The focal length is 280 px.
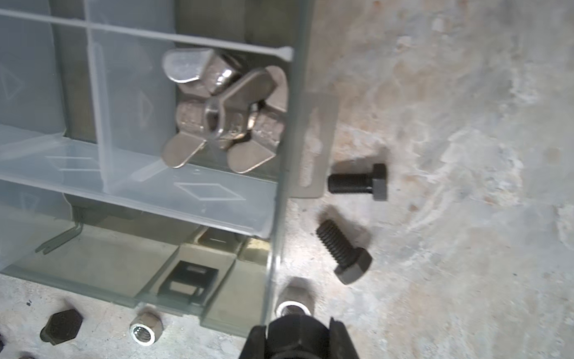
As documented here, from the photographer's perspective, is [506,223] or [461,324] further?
[461,324]

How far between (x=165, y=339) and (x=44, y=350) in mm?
133

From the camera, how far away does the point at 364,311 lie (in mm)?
188

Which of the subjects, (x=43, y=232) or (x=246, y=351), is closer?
(x=246, y=351)

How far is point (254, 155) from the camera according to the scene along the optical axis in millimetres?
148

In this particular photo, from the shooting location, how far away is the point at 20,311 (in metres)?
0.254

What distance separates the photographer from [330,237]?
0.525 feet

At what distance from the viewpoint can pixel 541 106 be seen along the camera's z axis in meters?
0.131

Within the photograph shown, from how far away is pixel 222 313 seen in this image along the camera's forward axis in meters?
0.151

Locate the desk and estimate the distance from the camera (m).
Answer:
(516, 129), 0.136 m

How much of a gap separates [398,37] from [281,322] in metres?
0.130

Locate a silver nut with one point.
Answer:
(293,307)

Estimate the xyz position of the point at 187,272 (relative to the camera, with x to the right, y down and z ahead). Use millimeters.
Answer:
(-60, 53, 172)

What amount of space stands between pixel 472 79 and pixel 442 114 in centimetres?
2.0

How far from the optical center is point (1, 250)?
0.158 metres

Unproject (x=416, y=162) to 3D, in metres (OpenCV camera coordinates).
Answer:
(0.072, -0.008, 0.151)

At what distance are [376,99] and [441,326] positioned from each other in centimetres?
14.7

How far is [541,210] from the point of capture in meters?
0.146

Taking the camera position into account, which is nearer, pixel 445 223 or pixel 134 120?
pixel 134 120
